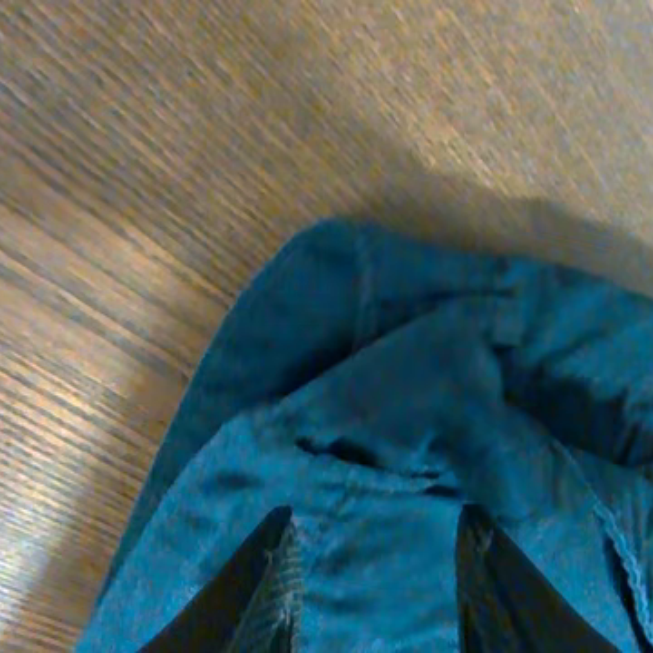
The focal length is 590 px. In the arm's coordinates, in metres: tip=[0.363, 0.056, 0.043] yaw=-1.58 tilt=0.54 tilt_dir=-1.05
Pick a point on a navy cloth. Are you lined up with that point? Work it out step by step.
Navy cloth: pixel (427, 380)
Going straight down, the gripper lands at: (280, 434)
Gap right in the image ≈ 0.041 m
Gap up in the image ≈ 0.007 m
Image right, in the arm's axes = (cos(yaw), sin(yaw)) = (cos(-1.58), sin(-1.58)) = (-0.009, -1.000)
Image up, in the arm's axes = (-sin(yaw), cos(yaw)) = (1.000, -0.009)
Move = gap right × image right + gap up × image up = 0.041 × (-0.009, -1.000) + 0.007 × (1.000, -0.009) = (0.007, -0.041) m
Goal = tip + move = (0.363, 0.056) + (0.007, -0.041) = (0.370, 0.015) m
Distance to move = √(0.007² + (-0.041)²) = 0.042 m
Lined up (within 0.02 m)? 0.042 ≥ 0.02, so no
